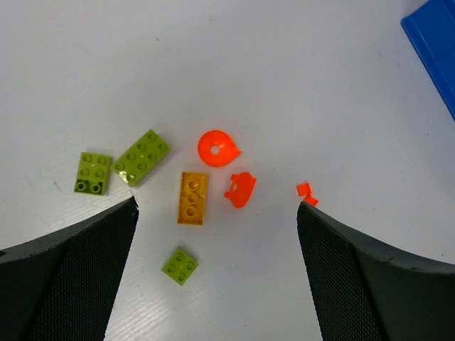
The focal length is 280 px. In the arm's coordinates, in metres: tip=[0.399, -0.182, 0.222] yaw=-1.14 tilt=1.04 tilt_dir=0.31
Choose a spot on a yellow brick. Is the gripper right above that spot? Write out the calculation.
Yellow brick: at (192, 198)
Going straight down, the gripper lands at: (190, 209)
Offset right in the image ≈ 0.002 m
Offset up in the image ≈ 0.013 m
Image right, in the arm's axes = (cos(yaw), sin(yaw)) = (cos(-1.14), sin(-1.14)) = (0.418, -0.909)
Image up, in the arm's axes = (-sin(yaw), cos(yaw)) = (0.909, 0.418)
Move = offset right × image right + offset up × image up = 0.002 × (0.418, -0.909) + 0.013 × (0.909, 0.418) = (0.013, 0.004) m
New position = tip + move = (0.399, -0.182) + (0.013, 0.004) = (0.412, -0.178) m
Length of the move = √(0.013² + 0.004²) = 0.014 m
Lined up (within 0.02 m)? 0.014 < 0.02, so yes
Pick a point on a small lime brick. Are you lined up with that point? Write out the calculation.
Small lime brick: at (180, 266)
Going straight down, the gripper lands at: (190, 209)
Offset right in the image ≈ -0.011 m
Offset up in the image ≈ -0.067 m
Image right, in the arm's axes = (cos(yaw), sin(yaw)) = (cos(-1.14), sin(-1.14)) = (0.418, -0.909)
Image up, in the arm's axes = (-sin(yaw), cos(yaw)) = (0.909, 0.418)
Move = offset right × image right + offset up × image up = -0.011 × (0.418, -0.909) + (-0.067) × (0.909, 0.418) = (-0.066, -0.018) m
New position = tip + move = (0.399, -0.182) + (-0.066, -0.018) = (0.333, -0.200) m
Length of the move = √((-0.066)² + (-0.018)²) = 0.068 m
Lined up (within 0.02 m)? 0.068 ≥ 0.02, so no
